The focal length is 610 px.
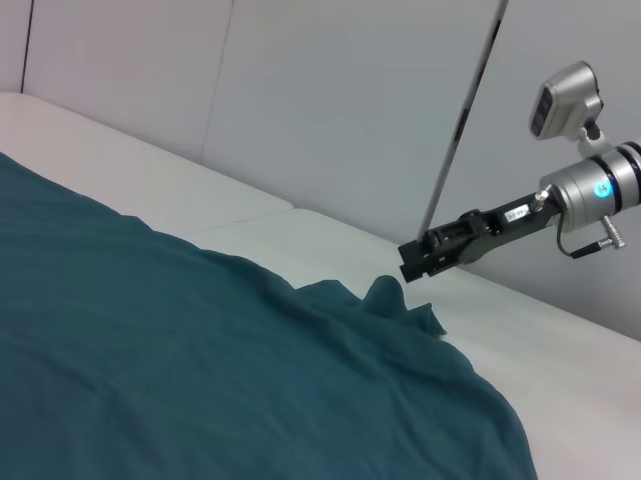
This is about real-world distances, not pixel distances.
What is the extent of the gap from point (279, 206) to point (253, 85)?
19.6 cm

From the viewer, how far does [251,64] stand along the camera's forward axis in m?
0.92

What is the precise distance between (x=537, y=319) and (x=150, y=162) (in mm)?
575

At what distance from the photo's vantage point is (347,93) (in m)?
0.87

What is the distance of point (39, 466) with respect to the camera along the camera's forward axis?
297 millimetres

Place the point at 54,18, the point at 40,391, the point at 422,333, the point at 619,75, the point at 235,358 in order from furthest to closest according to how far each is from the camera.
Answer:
the point at 54,18 > the point at 619,75 > the point at 422,333 > the point at 235,358 > the point at 40,391

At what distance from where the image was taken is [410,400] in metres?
0.45

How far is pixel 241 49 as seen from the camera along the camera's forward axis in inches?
36.34

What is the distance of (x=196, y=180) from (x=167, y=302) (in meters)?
0.42

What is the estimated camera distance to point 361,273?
0.70 metres

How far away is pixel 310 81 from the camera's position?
0.89 meters

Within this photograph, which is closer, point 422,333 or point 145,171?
point 422,333

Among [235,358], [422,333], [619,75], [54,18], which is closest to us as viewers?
[235,358]

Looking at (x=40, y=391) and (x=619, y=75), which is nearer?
(x=40, y=391)

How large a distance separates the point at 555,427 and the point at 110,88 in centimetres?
85.9

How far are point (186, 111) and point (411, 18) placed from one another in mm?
379

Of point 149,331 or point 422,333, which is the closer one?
point 149,331

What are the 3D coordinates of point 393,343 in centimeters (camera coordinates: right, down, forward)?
(6.4, 8.1, 49.9)

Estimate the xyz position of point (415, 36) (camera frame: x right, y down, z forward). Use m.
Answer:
(0.135, -0.279, 0.821)

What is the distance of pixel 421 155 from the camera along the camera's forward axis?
844mm

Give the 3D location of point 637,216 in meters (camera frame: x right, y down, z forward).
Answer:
(0.396, -0.035, 0.756)

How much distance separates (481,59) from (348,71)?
0.596ft

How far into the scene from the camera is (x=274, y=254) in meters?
0.68
